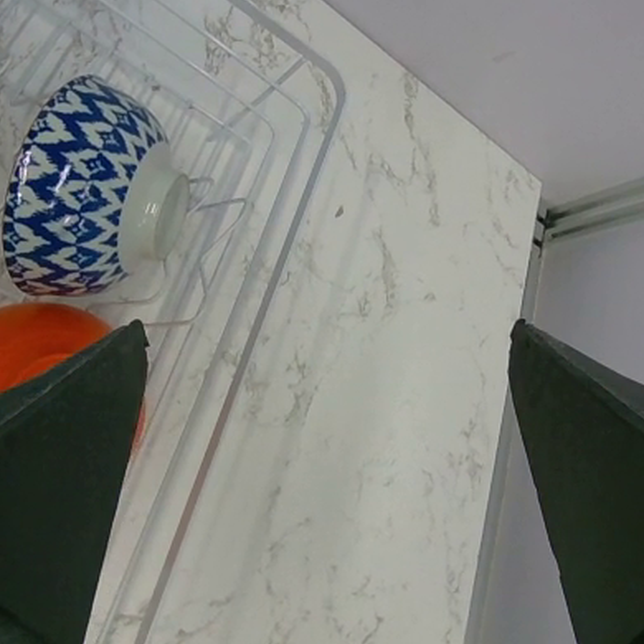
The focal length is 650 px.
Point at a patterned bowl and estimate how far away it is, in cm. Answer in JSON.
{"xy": [96, 194], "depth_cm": 28.6}
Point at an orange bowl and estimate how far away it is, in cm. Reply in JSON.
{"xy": [12, 342], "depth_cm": 30.0}
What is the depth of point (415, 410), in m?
0.52
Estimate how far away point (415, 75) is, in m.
0.62
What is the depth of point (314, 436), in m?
0.46
